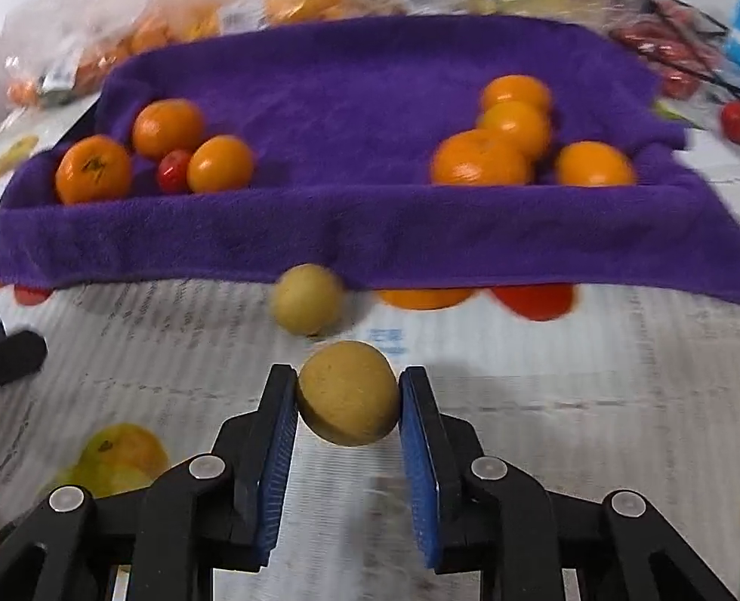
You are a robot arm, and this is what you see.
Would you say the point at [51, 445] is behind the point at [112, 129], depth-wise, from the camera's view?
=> nope
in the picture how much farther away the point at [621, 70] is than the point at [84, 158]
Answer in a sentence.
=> Taking the point at [84, 158] as the reference, the point at [621, 70] is farther away by 47 millimetres.
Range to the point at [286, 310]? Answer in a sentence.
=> From where the picture was taken, the point at [286, 310] is about 158 millimetres away.
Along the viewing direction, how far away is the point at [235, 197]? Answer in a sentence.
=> The distance from the camera to the point at [235, 197] is 165 millimetres.
